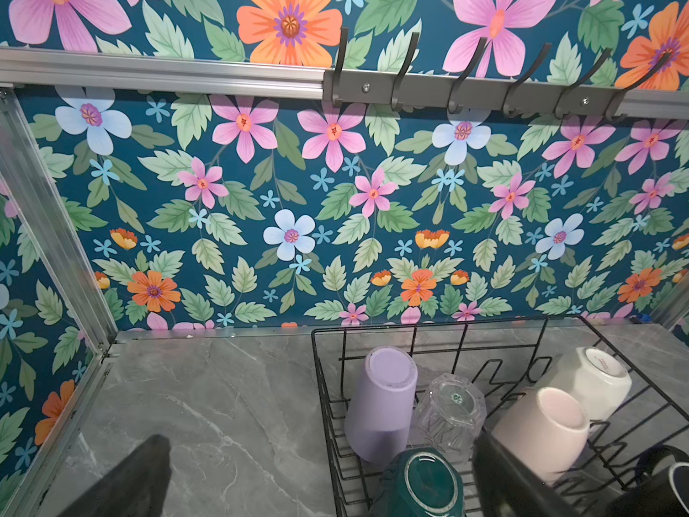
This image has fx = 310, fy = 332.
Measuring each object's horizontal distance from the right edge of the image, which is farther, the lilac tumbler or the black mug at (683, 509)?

The lilac tumbler

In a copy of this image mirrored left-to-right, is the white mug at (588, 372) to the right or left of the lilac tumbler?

Left

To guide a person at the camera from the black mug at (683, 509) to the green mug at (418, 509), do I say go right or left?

Left

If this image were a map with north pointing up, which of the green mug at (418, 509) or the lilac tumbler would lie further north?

The lilac tumbler

